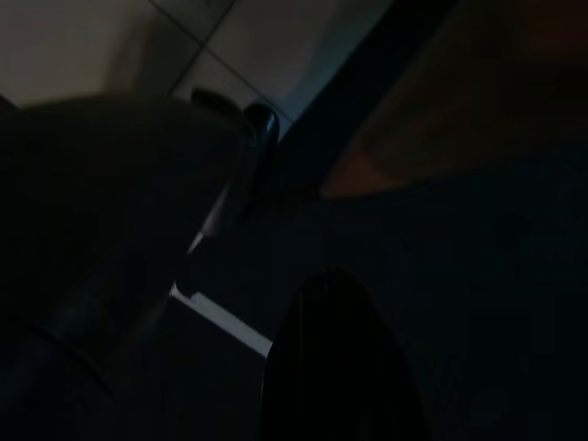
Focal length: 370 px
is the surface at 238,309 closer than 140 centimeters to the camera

Yes.

